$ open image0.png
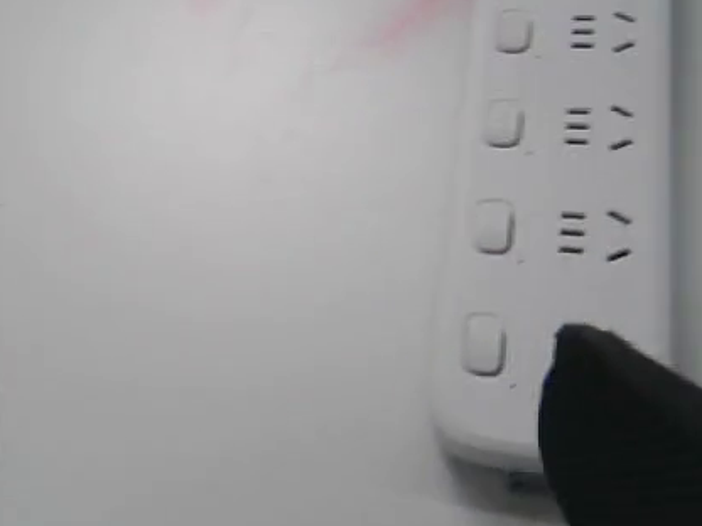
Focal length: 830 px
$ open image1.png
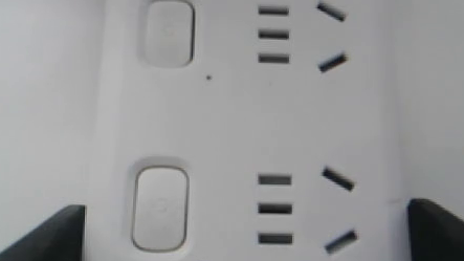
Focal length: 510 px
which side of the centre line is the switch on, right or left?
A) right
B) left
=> B
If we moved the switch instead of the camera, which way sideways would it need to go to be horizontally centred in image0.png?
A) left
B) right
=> A
